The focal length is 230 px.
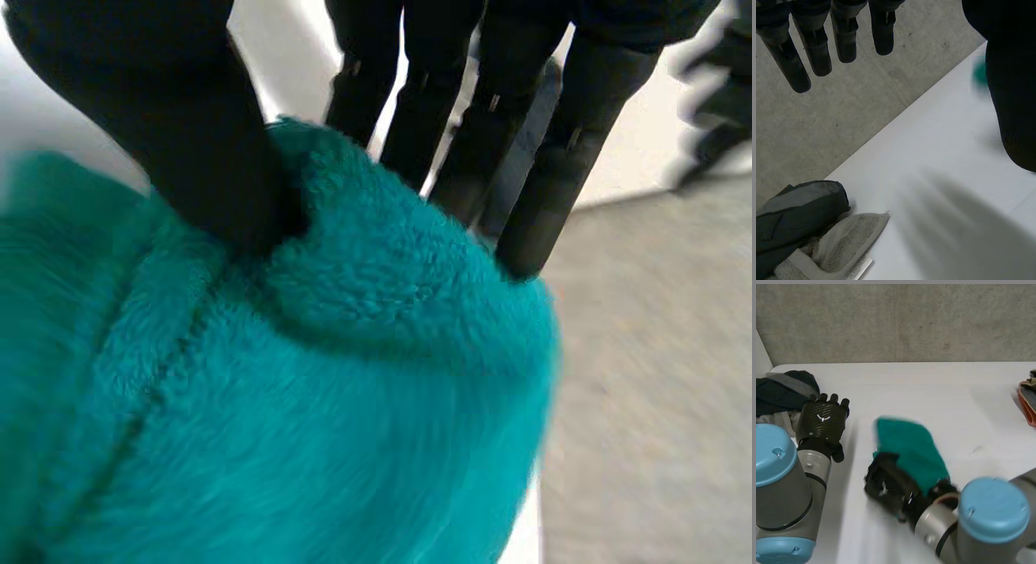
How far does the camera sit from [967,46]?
29.39 inches

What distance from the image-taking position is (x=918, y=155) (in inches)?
16.32

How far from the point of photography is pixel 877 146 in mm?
608

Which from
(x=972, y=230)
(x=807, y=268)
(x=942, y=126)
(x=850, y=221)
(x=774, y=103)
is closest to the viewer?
(x=972, y=230)

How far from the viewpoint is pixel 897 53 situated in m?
0.691

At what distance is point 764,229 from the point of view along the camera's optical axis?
325mm

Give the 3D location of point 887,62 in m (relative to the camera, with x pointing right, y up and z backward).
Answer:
(-0.024, 0.233, -0.690)

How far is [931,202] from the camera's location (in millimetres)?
290

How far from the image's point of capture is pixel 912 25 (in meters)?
0.686

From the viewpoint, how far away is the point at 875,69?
2.241ft

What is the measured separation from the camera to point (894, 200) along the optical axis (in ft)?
1.125

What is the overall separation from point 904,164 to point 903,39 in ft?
1.425

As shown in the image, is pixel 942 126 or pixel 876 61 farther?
pixel 876 61

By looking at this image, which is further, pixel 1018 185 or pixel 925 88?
pixel 925 88

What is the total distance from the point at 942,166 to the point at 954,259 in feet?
0.479

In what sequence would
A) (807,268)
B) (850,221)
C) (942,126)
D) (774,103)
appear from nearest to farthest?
(807,268) < (850,221) < (942,126) < (774,103)

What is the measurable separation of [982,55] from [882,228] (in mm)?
558

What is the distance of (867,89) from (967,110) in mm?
355

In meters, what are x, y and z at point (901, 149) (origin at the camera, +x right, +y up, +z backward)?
(0.010, -0.020, -0.485)

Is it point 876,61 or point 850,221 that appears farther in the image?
point 876,61

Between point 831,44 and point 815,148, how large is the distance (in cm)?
30.2

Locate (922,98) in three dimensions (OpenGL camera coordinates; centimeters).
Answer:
(7.9, 12.4, -69.2)

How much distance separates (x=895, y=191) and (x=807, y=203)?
0.461 ft
